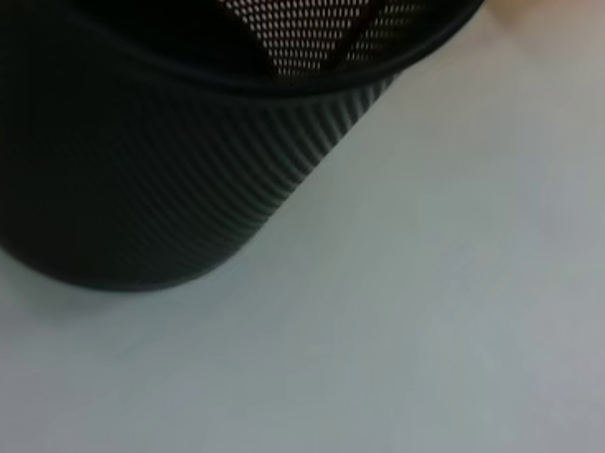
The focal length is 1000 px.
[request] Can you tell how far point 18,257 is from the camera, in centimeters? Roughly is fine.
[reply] 21
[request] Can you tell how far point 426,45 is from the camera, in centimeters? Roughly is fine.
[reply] 14
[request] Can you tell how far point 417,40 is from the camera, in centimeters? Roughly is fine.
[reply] 14
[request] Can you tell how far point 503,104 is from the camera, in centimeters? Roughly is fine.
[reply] 27
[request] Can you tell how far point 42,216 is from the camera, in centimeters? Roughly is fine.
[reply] 19
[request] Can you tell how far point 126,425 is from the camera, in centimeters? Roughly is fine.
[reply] 21
